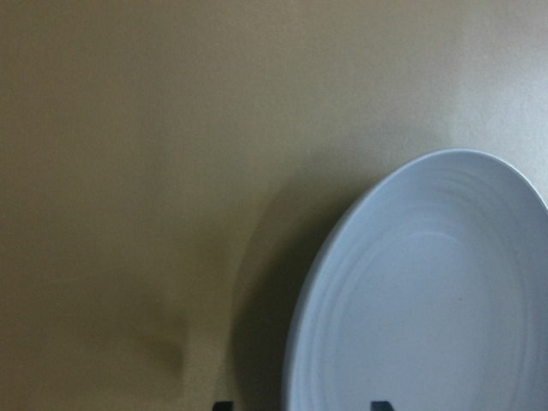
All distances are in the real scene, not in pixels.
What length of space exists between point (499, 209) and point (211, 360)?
7.55 inches

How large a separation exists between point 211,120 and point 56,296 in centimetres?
9.2

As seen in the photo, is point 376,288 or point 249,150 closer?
point 249,150

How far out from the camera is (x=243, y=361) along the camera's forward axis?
0.591 ft

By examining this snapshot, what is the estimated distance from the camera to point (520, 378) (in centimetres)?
27.0

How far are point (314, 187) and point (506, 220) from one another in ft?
0.448

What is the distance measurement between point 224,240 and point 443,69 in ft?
0.576

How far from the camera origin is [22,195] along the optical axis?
13.9 centimetres

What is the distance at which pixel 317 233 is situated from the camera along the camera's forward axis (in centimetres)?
20.0

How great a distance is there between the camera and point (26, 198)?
14.0cm

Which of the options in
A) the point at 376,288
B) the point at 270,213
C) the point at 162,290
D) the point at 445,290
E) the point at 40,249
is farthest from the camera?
the point at 445,290

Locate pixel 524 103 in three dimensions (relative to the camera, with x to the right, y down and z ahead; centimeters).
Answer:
(18.3, -7.7, 29.0)

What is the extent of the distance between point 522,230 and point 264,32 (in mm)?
202

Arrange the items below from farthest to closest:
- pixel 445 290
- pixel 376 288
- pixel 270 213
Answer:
pixel 445 290 → pixel 376 288 → pixel 270 213

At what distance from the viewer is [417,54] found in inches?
9.26

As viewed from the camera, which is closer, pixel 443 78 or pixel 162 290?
pixel 162 290

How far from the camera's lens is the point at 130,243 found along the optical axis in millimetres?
157

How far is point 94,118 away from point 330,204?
0.379 feet

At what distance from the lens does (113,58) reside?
0.154 m

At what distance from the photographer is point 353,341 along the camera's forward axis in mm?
205

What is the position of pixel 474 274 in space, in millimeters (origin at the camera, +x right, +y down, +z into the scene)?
(129, 43, 256)

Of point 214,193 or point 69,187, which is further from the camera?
point 214,193

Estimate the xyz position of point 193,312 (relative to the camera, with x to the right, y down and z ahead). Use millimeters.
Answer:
(-34, 44, 169)
